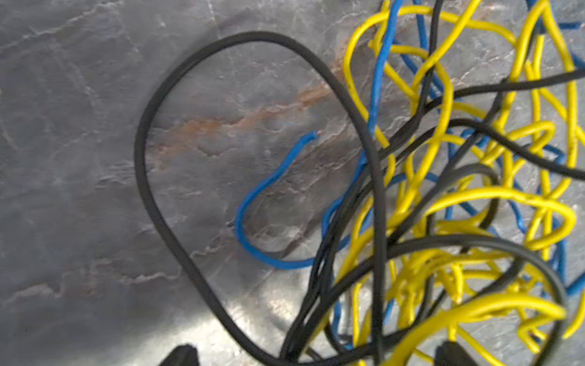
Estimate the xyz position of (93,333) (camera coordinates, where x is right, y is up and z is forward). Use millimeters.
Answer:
(-65, -46, 121)

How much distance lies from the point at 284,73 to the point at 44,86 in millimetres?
77

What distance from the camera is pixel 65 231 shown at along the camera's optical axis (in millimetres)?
115

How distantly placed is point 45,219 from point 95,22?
0.059 m

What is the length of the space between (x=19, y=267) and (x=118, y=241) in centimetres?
2.7

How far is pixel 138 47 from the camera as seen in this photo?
0.116 meters

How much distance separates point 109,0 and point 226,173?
2.50 inches

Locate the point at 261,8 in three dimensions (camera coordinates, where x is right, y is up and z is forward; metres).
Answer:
(-0.011, 0.060, 0.127)

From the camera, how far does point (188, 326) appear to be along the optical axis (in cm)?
13.2

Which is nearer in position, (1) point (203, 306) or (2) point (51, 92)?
(2) point (51, 92)

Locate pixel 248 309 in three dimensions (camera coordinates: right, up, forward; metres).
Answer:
(-0.016, -0.045, 0.139)

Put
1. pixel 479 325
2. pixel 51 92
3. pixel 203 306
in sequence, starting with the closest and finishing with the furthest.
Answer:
1. pixel 51 92
2. pixel 203 306
3. pixel 479 325

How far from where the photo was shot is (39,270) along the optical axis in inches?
4.49

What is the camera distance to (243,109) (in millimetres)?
129

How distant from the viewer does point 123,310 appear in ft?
0.406

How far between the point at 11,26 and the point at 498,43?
0.649 feet

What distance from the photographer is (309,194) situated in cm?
14.2

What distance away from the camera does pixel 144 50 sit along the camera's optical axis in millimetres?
116

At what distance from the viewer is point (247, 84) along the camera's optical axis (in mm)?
129

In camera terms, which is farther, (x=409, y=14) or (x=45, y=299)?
(x=409, y=14)

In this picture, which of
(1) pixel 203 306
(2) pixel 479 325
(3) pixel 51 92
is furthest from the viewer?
(2) pixel 479 325

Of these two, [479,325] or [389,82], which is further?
[479,325]

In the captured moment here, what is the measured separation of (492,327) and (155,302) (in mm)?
172
